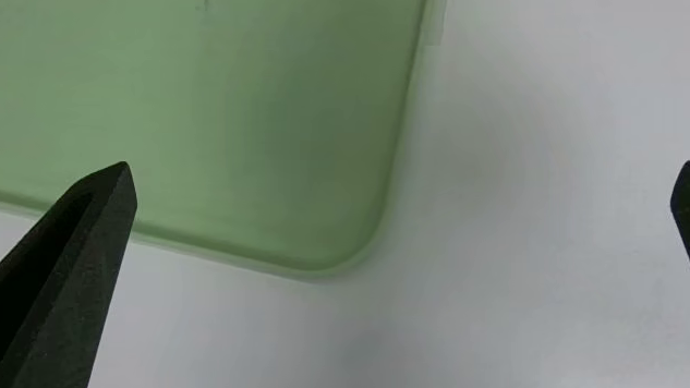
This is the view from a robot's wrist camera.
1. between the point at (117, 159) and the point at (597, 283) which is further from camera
Between the point at (117, 159) and the point at (597, 283), the one lying at greater depth is the point at (117, 159).
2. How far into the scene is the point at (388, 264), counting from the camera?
The z-distance from the camera to the point at (388, 264) is 12.0 in.
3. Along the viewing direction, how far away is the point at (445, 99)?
Relative to the camera, the point at (445, 99) sits at a depth of 12.1 in.
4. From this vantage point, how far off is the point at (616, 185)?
Relative to the camera, the point at (616, 185) sits at a depth of 11.3 in.
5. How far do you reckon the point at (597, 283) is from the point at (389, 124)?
The estimated distance from the point at (389, 124) to the point at (597, 283) is 4.3 in.
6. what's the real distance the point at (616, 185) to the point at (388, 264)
Going straight from the point at (616, 185) to the point at (388, 264) covers 3.9 in.
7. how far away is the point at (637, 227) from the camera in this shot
The distance from the camera to the point at (637, 227) is 11.2 in.
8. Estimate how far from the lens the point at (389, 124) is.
The camera is separated from the point at (389, 124) by 12.2 in.
